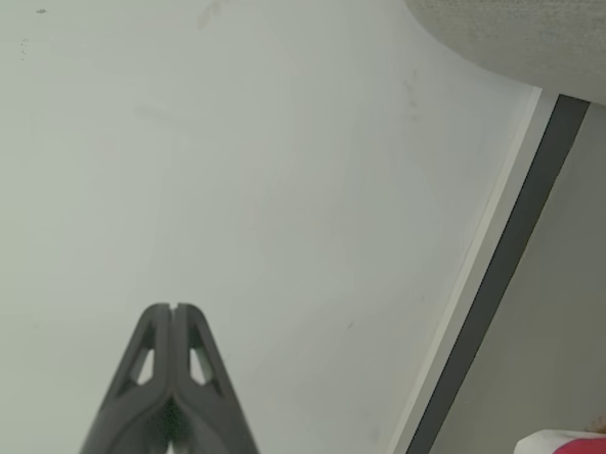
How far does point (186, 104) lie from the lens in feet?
1.729

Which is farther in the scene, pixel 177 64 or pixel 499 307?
pixel 499 307

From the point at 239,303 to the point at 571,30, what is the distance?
17.97 inches

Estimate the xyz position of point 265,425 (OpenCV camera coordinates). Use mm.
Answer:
(-55, 295, 722)

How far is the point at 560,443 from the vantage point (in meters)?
0.409

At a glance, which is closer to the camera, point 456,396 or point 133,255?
point 133,255

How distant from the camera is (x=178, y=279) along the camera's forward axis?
596 millimetres

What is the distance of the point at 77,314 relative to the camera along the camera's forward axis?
0.570 m

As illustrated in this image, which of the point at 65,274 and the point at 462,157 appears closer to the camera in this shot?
the point at 65,274

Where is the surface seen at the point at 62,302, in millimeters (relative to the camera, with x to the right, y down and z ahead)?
(-294, 89, 559)

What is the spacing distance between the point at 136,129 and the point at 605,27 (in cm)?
40.4

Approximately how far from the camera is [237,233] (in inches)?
23.54

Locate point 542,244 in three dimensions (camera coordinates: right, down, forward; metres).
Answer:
(0.287, 0.025, 0.701)

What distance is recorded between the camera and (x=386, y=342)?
0.726 m

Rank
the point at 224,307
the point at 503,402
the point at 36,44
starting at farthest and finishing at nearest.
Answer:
the point at 503,402 → the point at 224,307 → the point at 36,44

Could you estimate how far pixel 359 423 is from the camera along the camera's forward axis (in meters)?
0.773

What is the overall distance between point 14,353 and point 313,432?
0.456 meters

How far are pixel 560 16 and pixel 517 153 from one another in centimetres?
41.0

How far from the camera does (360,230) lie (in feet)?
2.123

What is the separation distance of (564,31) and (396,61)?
0.321 meters

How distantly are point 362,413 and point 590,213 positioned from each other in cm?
39.1

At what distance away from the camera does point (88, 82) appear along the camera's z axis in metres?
0.487

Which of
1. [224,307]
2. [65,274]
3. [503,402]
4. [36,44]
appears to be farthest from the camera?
[503,402]
